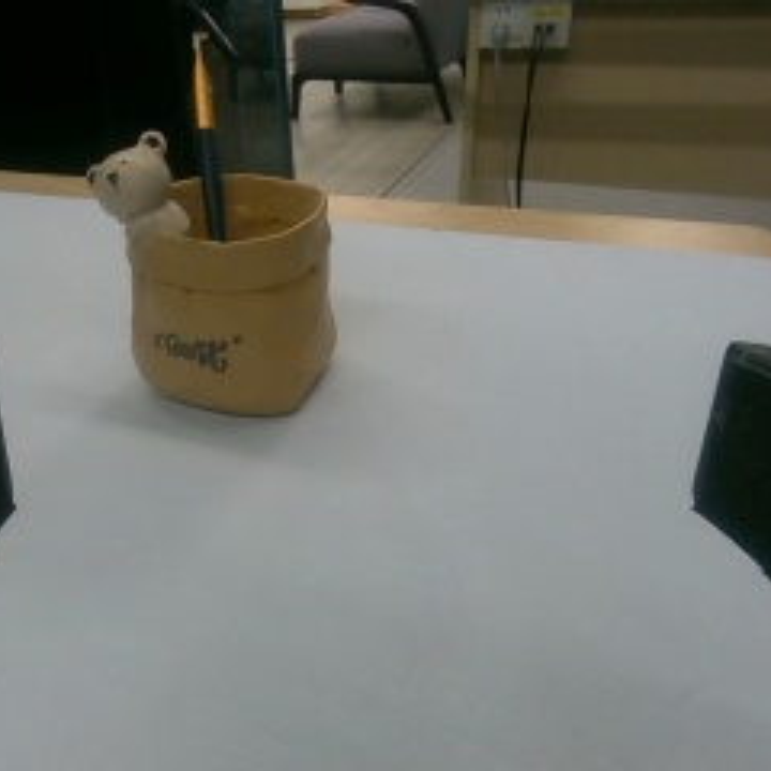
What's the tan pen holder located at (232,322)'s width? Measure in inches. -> It's about 2.9 inches across.
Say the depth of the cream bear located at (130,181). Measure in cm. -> Looks like 24.3 centimetres.
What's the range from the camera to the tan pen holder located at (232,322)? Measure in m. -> Approximately 0.257 metres.
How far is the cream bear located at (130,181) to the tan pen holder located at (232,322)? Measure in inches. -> I'd say 2.4 inches.
